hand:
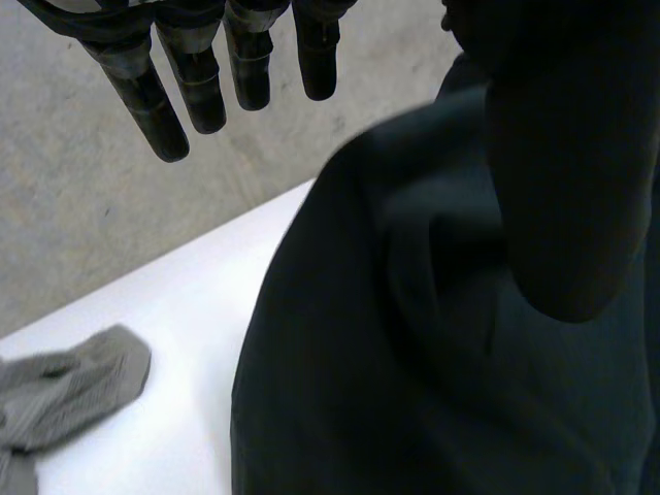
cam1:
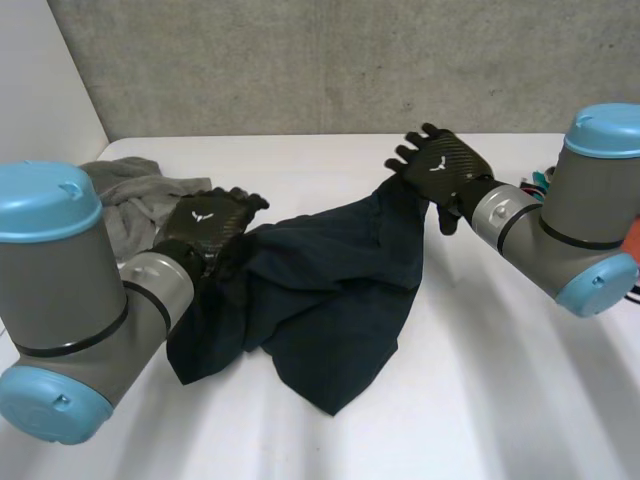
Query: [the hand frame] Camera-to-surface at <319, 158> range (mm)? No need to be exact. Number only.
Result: 720
